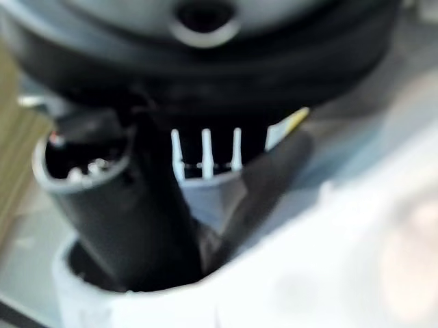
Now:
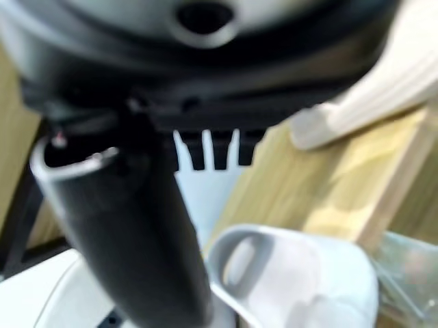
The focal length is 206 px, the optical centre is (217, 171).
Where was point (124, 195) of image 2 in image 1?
on the gripper
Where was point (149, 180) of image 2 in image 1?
on the gripper
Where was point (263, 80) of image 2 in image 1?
on the gripper
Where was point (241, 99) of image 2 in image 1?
on the gripper
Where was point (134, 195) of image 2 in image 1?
on the gripper
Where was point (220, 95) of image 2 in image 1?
on the gripper
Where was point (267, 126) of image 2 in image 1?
on the gripper
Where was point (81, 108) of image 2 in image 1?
on the gripper
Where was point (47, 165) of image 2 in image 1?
on the gripper
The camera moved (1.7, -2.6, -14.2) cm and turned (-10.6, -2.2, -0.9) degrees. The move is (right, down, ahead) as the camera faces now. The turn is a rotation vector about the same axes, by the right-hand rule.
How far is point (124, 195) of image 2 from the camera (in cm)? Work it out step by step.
In image 1: it moves with the camera, so can't triangulate
Depth ≈ 6.4 cm
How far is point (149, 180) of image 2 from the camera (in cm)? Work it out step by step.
In image 1: it moves with the camera, so can't triangulate
Depth ≈ 6.8 cm
